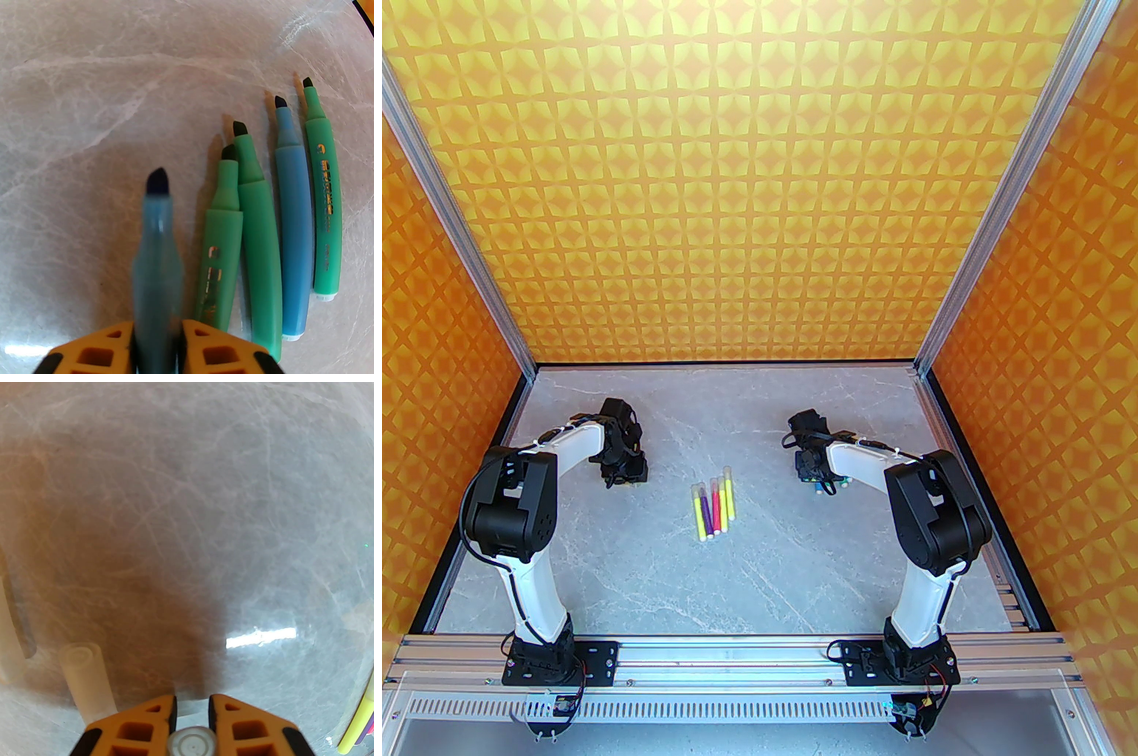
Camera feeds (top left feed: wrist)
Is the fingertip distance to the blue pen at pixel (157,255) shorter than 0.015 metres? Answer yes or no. no
